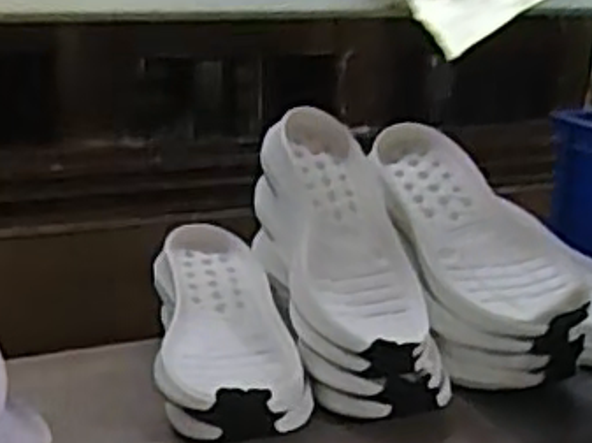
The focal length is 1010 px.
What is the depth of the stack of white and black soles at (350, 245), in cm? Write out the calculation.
Endpoints: (285, 114), (406, 415)
Actual span ≈ 26.9 cm
Span in the image = √((406 − 285)² + (415 − 114)²) = 324 px
Distance from the camera = focal length × actual span / span in the image = 1010 × 26.9 / 324 = 83.9 cm
